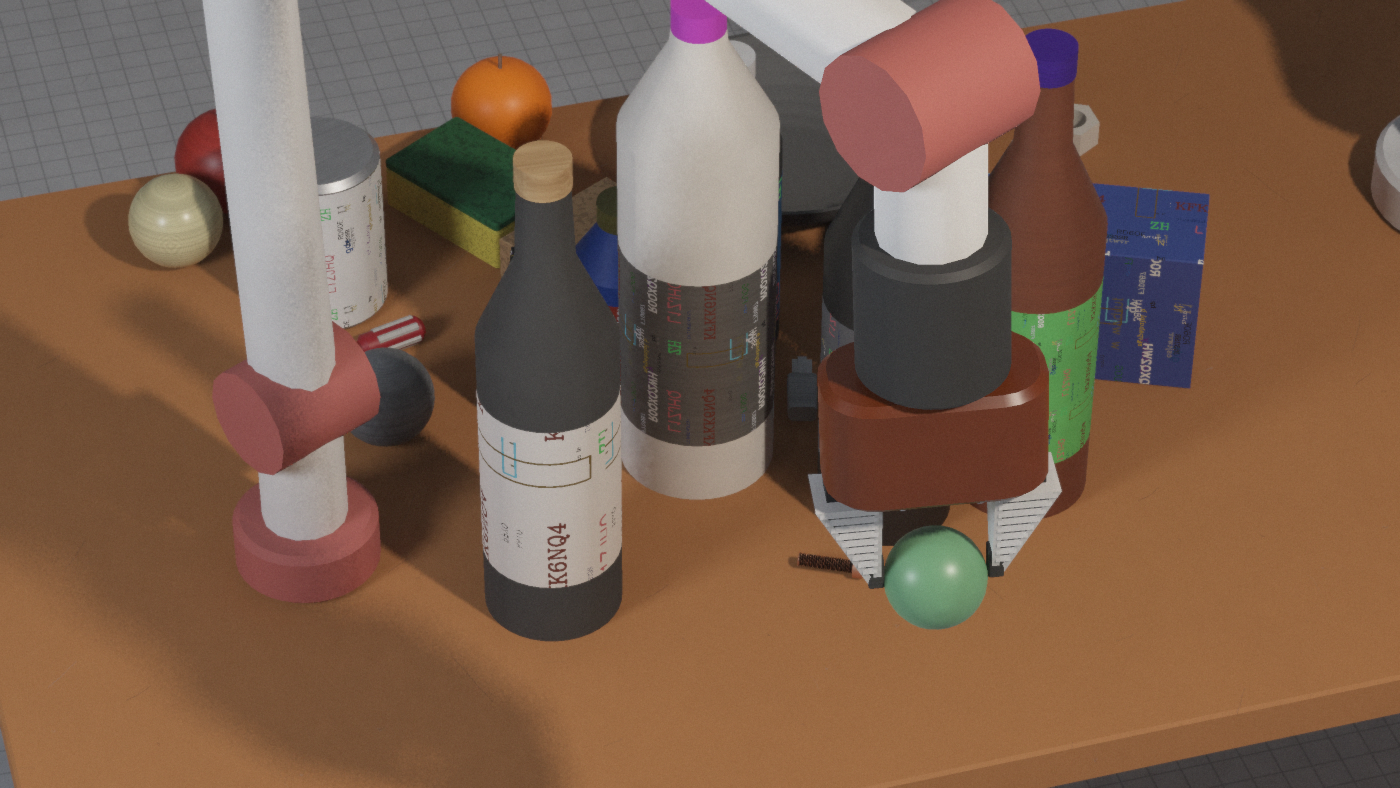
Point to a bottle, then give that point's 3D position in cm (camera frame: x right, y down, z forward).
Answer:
[697, 264], at (-0.1, -7.0, 224.3)

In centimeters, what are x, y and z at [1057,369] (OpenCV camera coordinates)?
(19.6, -1.3, 227.1)

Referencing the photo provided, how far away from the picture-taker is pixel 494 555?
7.359ft

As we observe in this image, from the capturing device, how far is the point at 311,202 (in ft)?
7.041

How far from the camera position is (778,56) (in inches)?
103.69

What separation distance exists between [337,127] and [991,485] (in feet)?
2.487

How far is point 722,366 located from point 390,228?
13.10 inches

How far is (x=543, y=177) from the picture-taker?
208.7 cm

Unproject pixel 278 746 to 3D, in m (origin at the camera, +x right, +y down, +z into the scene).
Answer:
(-0.224, 0.187, 2.201)

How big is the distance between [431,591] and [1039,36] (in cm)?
45.6

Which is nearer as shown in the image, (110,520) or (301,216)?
(301,216)

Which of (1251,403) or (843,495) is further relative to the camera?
(1251,403)

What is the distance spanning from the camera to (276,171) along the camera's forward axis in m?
2.119

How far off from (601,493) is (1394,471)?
1.570 ft

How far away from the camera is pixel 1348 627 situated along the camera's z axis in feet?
7.463

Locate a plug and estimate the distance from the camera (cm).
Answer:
(802, 391), 240.8 cm

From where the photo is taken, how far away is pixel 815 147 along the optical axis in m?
2.600

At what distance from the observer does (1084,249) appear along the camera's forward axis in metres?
2.226

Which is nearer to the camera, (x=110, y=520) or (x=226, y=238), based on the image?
(x=110, y=520)
